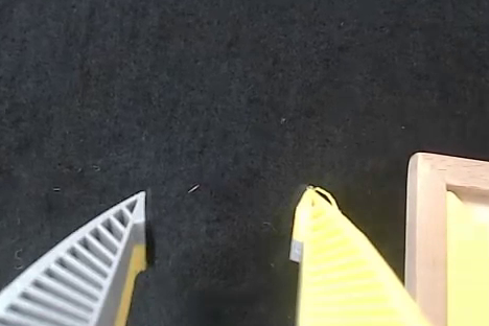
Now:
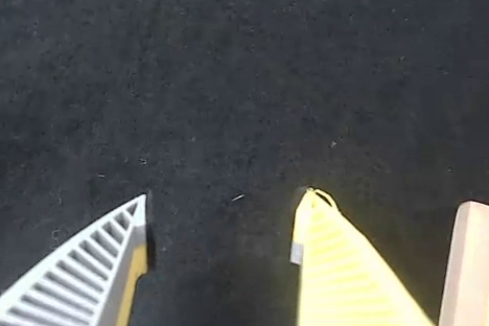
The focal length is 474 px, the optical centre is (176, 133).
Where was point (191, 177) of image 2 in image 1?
[146, 176]
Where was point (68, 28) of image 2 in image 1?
[7, 49]
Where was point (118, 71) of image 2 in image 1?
[61, 83]
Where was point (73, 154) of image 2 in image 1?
[27, 172]
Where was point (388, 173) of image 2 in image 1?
[341, 141]
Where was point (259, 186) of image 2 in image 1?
[214, 174]
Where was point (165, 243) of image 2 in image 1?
hidden
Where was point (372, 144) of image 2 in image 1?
[321, 114]
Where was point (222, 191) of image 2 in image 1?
[177, 185]
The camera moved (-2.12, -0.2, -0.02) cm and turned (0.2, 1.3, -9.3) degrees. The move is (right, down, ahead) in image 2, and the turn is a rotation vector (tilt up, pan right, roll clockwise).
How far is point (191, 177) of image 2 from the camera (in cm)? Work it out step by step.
Match in image 1: (146, 176)
Lens distortion: small
Without the rotation = (146, 176) rotated by (-0.2, -1.3, 9.3) degrees = (129, 171)
Disparity in x = 129 - 191 = -62 px
Pixels from centre = 129 - 176 = -47 px
Depth = (focal length * move right - pixels from centre * move ahead) / disparity = (474 * (-2.12) - (-47) * (-0.02)) / (-62) = (-1004.88 - 0.94) / (-62) = -1005.82 / (-62) = 16.2 cm
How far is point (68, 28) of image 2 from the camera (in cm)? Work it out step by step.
Match in image 1: (7, 49)
Lens distortion: small
Without the rotation = (7, 49) rotated by (-0.2, -1.3, 9.3) degrees = (11, 23)
Disparity in x = 11 - 68 = -57 px
Pixels from centre = 11 - 176 = -165 px
Depth = (focal length * move right - pixels from centre * move ahead) / disparity = (474 * (-2.12) - (-165) * (-0.02)) / (-57) = (-1004.88 - 3.3) / (-57) = -1008.18 / (-57) = 17.7 cm
